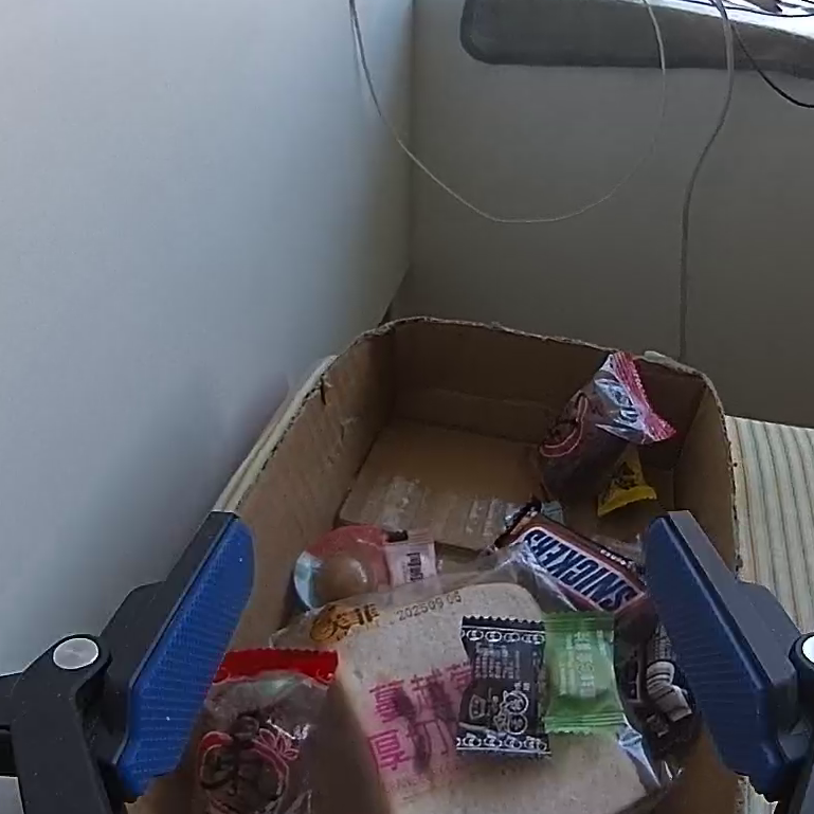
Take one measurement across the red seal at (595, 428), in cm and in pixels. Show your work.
Real span ≈ 5.7 cm
Endpoints: (541, 469), (646, 391)
Apparent span = √((646 - 541)² + (469 - 391)²) = 131 px
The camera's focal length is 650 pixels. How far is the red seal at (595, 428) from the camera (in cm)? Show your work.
Depth = focal length × real span / apparent span = 650 × 5.7 / 131 = 28.3 cm
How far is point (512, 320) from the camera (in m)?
0.736
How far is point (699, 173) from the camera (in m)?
0.597
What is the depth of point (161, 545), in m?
0.280
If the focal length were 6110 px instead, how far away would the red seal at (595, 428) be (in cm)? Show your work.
Depth = focal length × real span / apparent span = 6110 × 5.7 / 131 = 265.9 cm
